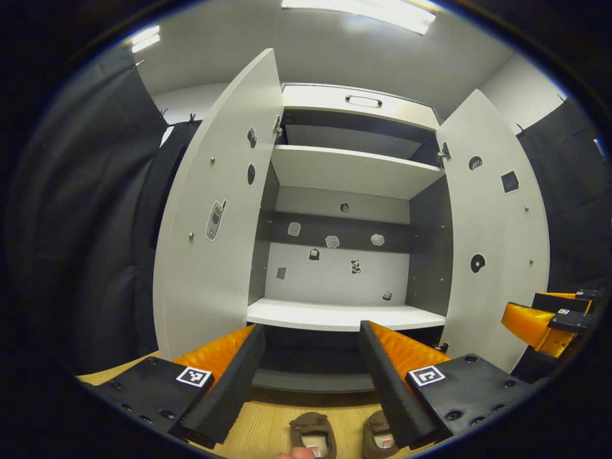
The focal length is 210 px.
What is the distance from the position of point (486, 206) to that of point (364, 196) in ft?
1.528

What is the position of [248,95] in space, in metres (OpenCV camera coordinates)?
(-0.097, -0.252, 0.260)

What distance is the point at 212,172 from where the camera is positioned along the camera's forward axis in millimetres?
220

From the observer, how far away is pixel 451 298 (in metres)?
0.383

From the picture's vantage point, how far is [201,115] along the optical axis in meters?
1.109

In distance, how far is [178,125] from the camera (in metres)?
0.998

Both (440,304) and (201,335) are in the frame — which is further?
(440,304)

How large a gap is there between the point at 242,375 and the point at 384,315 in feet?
1.559

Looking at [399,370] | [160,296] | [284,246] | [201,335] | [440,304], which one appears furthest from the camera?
[284,246]

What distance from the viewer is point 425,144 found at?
23.62 inches

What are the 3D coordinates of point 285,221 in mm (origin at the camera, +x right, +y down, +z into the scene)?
(-74, -32, 723)

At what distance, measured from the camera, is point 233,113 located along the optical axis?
0.234 m

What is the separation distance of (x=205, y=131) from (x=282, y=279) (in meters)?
0.600

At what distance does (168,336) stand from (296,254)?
57.9 centimetres

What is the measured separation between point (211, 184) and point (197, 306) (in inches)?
6.51

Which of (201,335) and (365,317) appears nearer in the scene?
(201,335)

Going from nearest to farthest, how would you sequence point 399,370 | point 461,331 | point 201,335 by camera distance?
point 399,370 → point 201,335 → point 461,331

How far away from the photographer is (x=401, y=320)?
0.404 m

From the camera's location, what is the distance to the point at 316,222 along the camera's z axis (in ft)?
2.366

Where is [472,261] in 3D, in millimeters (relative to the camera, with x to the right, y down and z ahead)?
(369, 81, 337)

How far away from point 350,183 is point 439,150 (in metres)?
0.347

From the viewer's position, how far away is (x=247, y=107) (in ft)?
0.906

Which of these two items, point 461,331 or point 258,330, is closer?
point 258,330
